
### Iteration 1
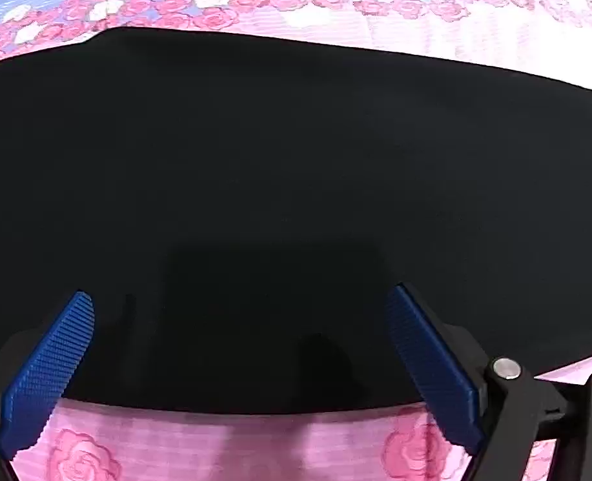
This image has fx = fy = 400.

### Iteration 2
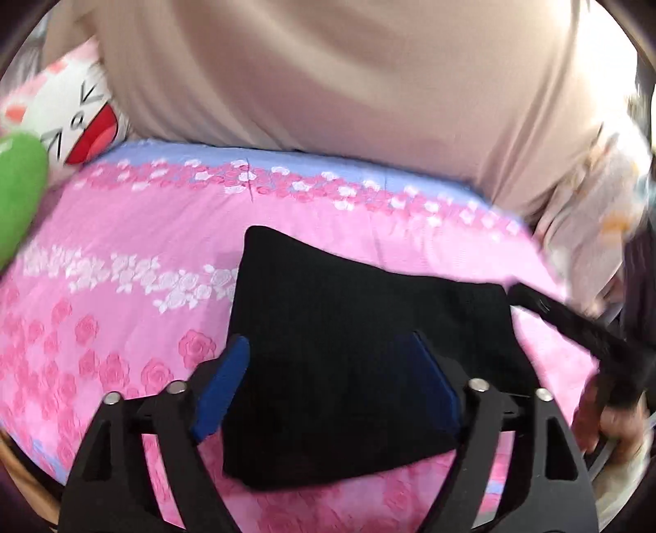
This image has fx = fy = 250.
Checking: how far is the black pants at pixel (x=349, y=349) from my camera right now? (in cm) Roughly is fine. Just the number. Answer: 21
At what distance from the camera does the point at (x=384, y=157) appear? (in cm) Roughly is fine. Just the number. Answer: 52
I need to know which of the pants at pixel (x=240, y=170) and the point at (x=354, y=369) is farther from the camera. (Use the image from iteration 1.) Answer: pants at pixel (x=240, y=170)
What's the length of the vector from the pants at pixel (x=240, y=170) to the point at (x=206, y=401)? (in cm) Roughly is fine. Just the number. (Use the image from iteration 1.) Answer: 11
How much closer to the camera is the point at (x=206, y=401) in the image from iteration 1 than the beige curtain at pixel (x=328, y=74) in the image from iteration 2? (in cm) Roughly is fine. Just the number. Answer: 20
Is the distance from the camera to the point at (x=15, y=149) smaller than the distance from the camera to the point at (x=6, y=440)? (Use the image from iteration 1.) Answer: no
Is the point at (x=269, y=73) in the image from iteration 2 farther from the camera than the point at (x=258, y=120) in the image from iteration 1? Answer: yes
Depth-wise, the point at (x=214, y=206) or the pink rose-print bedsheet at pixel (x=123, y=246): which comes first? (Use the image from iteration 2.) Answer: pink rose-print bedsheet at pixel (x=123, y=246)
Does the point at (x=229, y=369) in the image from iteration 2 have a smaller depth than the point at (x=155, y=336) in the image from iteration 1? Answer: yes
